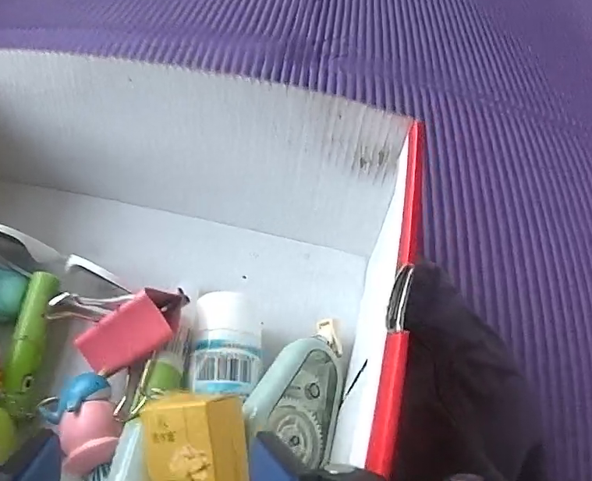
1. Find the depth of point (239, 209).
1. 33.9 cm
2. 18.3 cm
1.
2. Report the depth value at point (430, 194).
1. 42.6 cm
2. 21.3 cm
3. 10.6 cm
1.
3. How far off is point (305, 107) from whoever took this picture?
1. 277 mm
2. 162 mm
1.
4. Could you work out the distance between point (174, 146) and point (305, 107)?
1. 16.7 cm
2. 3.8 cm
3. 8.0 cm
3.
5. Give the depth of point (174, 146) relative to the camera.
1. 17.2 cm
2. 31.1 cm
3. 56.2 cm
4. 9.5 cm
2.
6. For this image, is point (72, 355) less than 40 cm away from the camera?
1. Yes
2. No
1.
